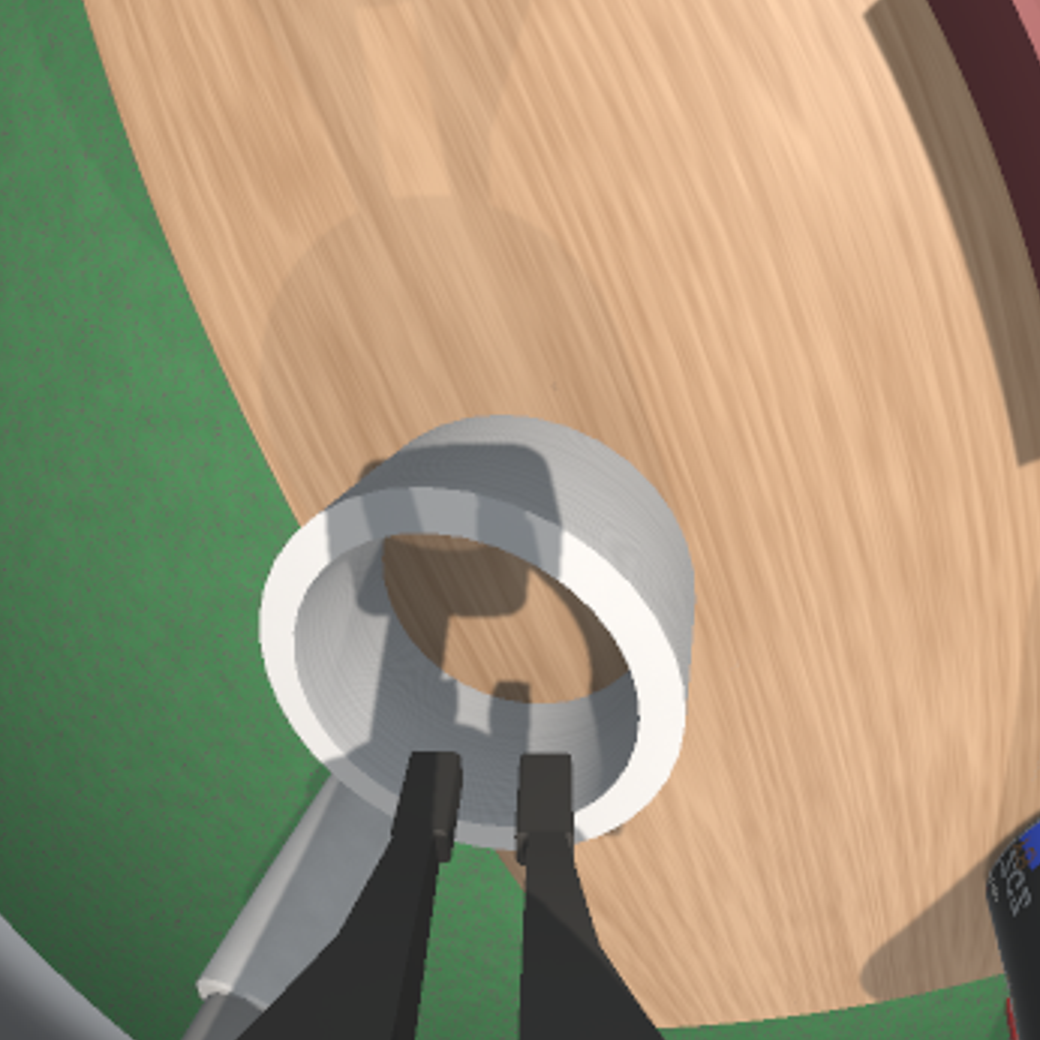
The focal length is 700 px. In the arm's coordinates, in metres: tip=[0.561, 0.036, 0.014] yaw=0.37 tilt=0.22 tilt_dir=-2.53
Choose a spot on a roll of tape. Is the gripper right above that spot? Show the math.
Roll of tape: at (416, 704)
Where the gripper would land: (563, 592)
Gap right in the picture ≈ -0.037 m
Gap up in the picture ≈ -0.030 m
Picture right, in the arm's axes = (cos(yaw), sin(yaw)) = (cos(0.37), sin(0.37)) = (0.932, 0.362)
Picture up, in the arm's axes = (-sin(yaw), cos(yaw)) = (-0.362, 0.932)
Move = gap right · picture right + gap up · picture up = -0.037 · (0.932, 0.362) + (-0.030) · (-0.362, 0.932) = (-0.024, -0.041) m
New position = tip + move = (0.561, 0.036) + (-0.024, -0.041) = (0.537, -0.005) m
Distance to move = √((-0.024)² + (-0.041)²) = 0.048 m
Lined up (within 0.02 m)? 0.048 ≥ 0.02, so no
